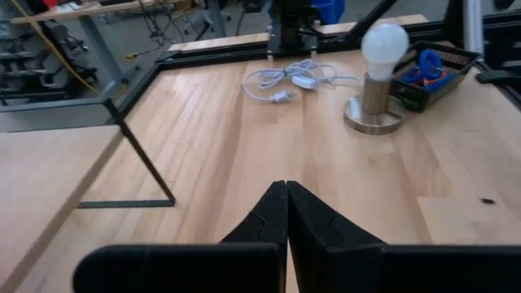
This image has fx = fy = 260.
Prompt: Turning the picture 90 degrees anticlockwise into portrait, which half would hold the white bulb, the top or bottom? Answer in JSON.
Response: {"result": "top"}

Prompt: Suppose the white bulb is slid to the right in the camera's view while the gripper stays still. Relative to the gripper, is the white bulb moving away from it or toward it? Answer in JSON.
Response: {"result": "away from it"}

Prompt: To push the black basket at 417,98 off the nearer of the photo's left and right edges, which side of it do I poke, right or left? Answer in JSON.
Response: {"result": "left"}

